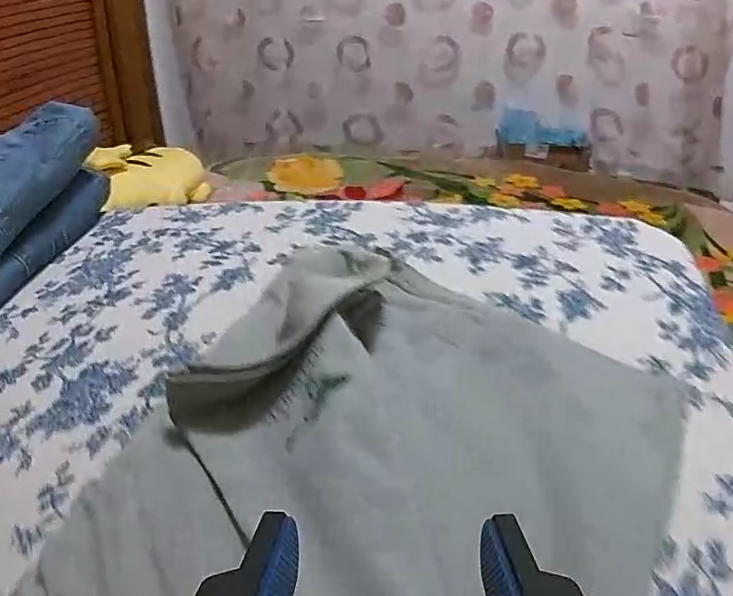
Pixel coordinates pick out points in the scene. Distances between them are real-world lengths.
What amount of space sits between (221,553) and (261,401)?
0.07 metres

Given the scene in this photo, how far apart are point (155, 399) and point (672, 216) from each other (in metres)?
1.22

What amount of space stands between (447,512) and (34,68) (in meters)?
1.25

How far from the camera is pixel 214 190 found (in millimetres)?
1374

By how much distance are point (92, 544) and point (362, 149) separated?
2.11m

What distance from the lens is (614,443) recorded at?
0.23 meters

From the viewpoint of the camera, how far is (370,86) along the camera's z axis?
205.9 centimetres

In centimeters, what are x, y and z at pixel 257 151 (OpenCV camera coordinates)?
(-45.6, -62.6, 230.0)

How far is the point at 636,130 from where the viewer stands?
184.1 centimetres

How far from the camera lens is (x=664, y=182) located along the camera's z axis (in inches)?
74.46

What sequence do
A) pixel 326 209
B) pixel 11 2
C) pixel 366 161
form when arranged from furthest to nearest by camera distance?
pixel 366 161
pixel 11 2
pixel 326 209

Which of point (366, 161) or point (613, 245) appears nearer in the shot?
point (613, 245)

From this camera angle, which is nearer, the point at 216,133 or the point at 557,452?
the point at 557,452

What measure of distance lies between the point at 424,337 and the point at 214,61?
7.211ft

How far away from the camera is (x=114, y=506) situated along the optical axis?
0.707 ft

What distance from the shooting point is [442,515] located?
0.21 m

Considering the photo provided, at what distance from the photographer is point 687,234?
1.07m

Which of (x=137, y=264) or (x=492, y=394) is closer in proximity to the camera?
(x=492, y=394)

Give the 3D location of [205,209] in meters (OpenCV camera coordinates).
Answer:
(-0.153, -0.088, 0.525)

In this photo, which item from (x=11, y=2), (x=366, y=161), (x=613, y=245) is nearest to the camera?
(x=613, y=245)

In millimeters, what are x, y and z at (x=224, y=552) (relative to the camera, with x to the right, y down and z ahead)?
(-55, 94, 192)

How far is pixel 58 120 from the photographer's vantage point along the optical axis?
47.4cm

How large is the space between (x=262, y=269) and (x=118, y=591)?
0.852ft
